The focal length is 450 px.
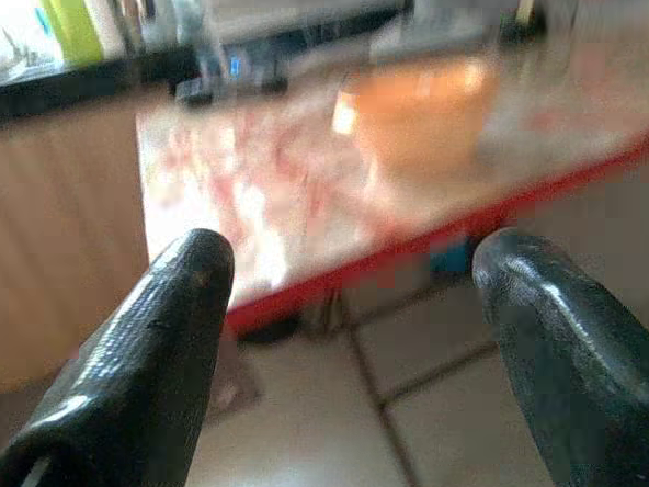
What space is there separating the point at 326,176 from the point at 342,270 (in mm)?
138

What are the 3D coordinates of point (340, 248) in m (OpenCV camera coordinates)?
(0.010, 0.003, 0.294)

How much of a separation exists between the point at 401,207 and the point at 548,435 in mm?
264

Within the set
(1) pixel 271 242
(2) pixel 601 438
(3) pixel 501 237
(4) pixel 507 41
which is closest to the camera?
(2) pixel 601 438

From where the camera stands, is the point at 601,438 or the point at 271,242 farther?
the point at 271,242

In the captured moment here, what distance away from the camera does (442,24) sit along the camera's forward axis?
0.94 meters

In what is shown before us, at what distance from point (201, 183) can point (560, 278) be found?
1.317 ft

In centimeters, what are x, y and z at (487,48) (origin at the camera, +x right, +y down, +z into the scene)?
(29.7, -35.6, 80.2)

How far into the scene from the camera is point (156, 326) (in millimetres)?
66

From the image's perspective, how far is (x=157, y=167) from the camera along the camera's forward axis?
20.32 inches

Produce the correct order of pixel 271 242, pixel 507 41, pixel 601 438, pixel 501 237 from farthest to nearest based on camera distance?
pixel 507 41 → pixel 271 242 → pixel 501 237 → pixel 601 438

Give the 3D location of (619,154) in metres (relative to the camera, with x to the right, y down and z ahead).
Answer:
(0.241, -0.073, 0.359)

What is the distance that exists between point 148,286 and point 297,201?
0.30 m

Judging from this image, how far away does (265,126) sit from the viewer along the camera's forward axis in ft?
1.92

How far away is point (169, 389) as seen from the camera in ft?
0.21

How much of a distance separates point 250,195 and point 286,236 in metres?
0.09

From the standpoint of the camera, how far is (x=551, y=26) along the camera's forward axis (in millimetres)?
868

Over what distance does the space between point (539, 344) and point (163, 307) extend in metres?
0.06

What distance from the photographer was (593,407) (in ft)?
0.20

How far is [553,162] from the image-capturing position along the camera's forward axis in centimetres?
34.9

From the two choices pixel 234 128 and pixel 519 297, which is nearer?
pixel 519 297

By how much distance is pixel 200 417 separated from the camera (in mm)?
78

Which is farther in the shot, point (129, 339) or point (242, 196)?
point (242, 196)
